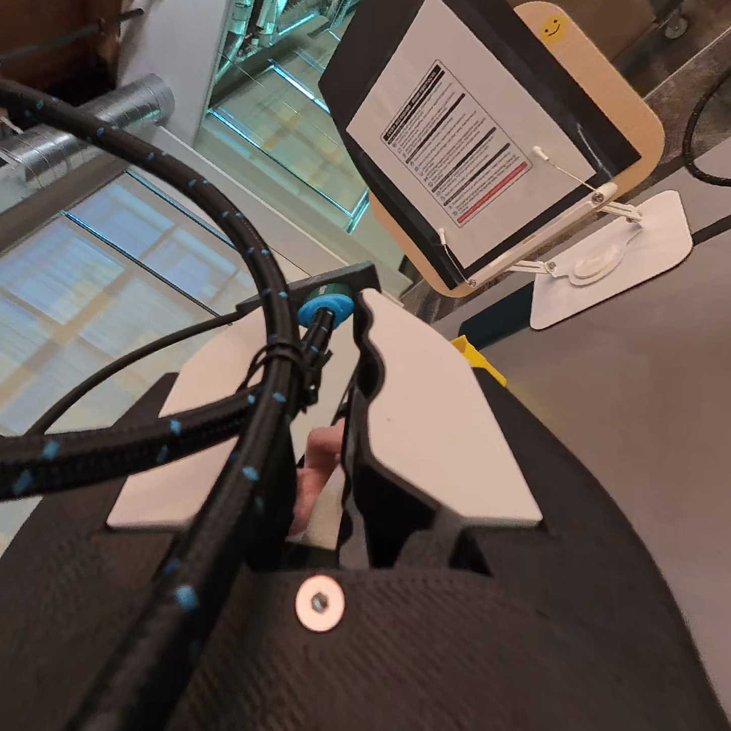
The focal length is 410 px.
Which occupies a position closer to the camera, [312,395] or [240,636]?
[240,636]

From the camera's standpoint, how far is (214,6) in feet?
7.862

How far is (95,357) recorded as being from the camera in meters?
2.748

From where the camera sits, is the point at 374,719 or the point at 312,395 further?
the point at 312,395

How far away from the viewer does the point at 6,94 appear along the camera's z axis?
8.2cm

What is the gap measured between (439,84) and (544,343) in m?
0.390

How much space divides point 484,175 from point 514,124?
6.9 centimetres

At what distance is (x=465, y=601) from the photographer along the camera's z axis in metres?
0.056

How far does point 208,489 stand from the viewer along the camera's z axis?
6.9 cm

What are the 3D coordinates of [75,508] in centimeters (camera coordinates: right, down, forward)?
(-4.7, 2.3, 6.4)

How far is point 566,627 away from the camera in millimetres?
55

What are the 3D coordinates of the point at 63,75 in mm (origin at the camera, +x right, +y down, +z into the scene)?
(-2428, -2341, 2817)

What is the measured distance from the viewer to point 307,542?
0.666 feet

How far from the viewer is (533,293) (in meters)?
0.721

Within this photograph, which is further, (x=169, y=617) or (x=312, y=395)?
(x=312, y=395)

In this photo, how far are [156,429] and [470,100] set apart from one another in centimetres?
56.3

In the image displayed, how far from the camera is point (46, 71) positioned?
2.656 metres

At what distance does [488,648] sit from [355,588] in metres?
0.016

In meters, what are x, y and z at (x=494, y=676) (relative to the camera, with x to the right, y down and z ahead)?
(0.014, 0.033, 0.050)

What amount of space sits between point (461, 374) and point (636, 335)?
50.8 cm

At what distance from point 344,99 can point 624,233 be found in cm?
46.8
